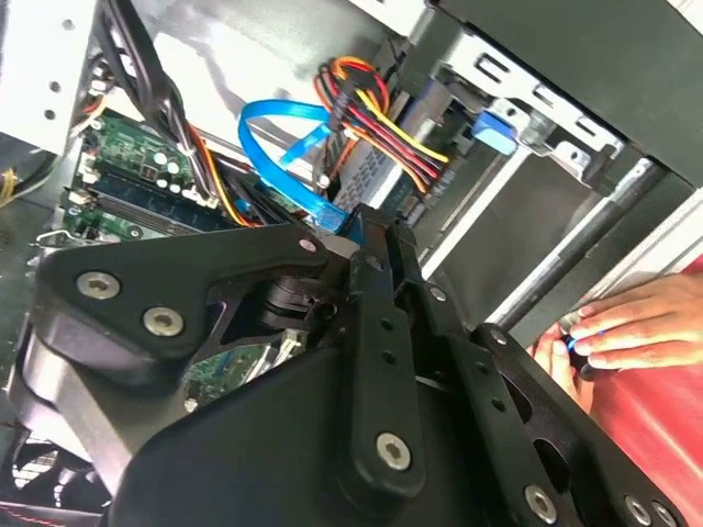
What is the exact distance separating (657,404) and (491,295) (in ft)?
1.90

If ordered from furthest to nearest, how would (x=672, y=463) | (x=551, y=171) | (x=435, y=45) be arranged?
(x=672, y=463)
(x=551, y=171)
(x=435, y=45)

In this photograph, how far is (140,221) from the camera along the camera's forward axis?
318mm

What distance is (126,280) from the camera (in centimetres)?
7.6

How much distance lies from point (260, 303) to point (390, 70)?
18.8cm

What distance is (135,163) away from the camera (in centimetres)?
30.3

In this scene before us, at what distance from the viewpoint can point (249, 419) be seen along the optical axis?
68 mm

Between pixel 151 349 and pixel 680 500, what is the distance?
0.78m

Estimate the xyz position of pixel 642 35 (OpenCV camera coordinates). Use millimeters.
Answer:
(93, -72, 137)

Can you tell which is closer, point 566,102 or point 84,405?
point 84,405

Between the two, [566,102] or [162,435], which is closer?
[162,435]

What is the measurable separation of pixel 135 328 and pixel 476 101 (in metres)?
0.14

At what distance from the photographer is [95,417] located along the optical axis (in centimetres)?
6.7

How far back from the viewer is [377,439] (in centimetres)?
6.5

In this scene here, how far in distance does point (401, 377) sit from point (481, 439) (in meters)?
0.02

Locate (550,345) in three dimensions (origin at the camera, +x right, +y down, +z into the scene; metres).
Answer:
(0.213, 0.090, 0.459)

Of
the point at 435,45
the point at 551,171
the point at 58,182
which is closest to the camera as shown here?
the point at 435,45

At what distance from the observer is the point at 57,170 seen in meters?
0.31

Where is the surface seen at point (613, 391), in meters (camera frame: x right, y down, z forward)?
(0.427, 0.213, 0.698)

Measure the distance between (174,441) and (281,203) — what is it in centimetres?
23.5

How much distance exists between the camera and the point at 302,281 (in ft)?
0.37

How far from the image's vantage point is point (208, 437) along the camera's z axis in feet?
0.20

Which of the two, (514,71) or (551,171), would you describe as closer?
(514,71)
